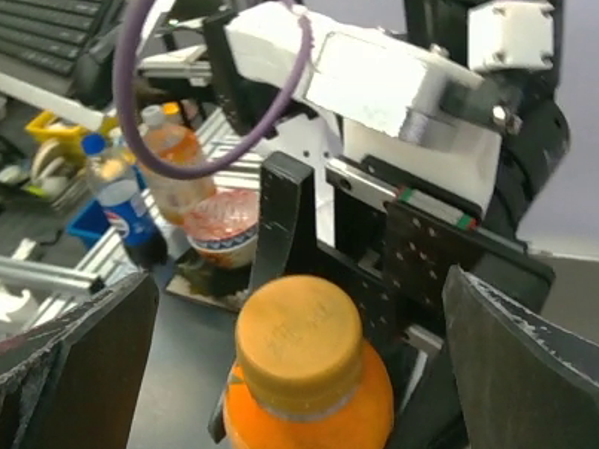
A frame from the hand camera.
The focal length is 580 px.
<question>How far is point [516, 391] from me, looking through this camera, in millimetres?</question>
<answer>It's 98 mm away.</answer>
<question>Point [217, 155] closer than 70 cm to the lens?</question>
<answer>no</answer>
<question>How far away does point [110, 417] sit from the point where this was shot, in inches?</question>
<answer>I'd say 4.6 in.</answer>
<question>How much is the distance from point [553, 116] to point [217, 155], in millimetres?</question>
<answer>917 mm or so.</answer>
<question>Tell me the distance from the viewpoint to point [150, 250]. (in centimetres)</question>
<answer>Roughly 89.4 cm from the viewpoint.</answer>
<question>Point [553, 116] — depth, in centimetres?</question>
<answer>I'd estimate 27.1 cm.</answer>
